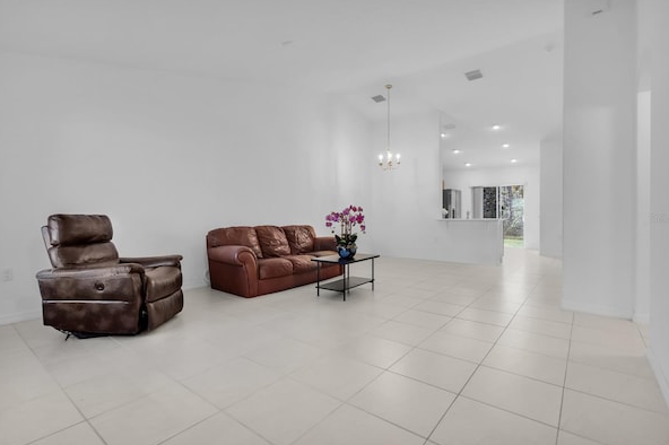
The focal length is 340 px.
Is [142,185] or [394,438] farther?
[142,185]

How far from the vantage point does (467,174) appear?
13.3 meters

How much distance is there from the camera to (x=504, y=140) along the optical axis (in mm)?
8823

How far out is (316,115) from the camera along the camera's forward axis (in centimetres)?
661

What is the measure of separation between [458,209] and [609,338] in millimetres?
10982

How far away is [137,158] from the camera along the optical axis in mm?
4181

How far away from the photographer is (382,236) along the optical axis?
806 cm

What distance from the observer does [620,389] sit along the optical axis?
1.98 meters

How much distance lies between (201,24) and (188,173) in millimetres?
1967

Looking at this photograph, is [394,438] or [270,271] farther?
[270,271]

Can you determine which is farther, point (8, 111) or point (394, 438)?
point (8, 111)

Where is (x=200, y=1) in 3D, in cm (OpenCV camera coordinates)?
(-124, -204, 306)

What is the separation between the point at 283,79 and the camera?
5411mm

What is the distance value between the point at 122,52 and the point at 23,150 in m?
1.48

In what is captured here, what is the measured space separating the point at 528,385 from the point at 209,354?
7.00 ft

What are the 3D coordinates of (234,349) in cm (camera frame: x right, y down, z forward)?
(-77, 98, 258)

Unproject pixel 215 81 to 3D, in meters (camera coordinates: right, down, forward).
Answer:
(-1.77, -2.09, 4.93)

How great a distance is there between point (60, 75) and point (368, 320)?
4222mm

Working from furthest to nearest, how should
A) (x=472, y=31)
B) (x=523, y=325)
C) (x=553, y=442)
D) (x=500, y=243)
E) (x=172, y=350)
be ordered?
1. (x=500, y=243)
2. (x=472, y=31)
3. (x=523, y=325)
4. (x=172, y=350)
5. (x=553, y=442)

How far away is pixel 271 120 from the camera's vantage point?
573 centimetres

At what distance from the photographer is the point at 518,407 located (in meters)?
1.80

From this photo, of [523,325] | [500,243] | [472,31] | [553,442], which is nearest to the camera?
[553,442]

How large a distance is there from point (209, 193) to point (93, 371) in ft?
9.94
